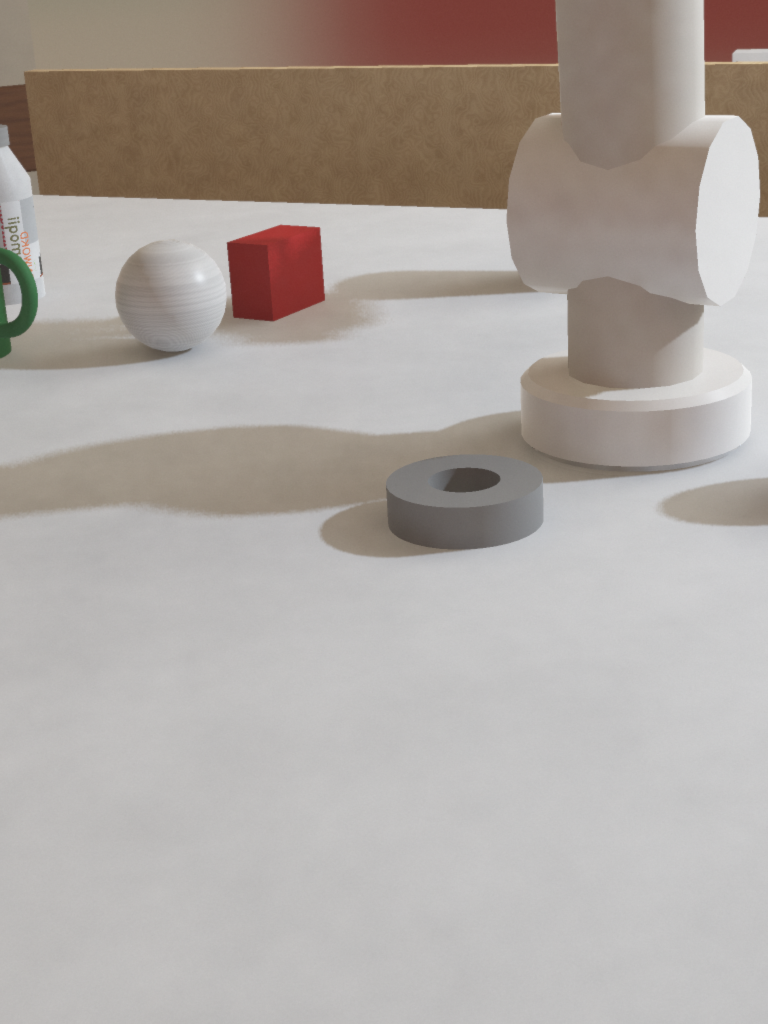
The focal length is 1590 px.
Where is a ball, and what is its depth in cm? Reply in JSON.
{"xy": [170, 295], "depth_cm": 96.8}
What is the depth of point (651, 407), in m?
0.739
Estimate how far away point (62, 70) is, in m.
1.773
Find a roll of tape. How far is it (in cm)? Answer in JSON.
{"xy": [465, 515], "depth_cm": 66.9}
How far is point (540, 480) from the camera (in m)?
0.694
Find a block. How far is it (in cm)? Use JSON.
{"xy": [276, 272], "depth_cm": 106.5}
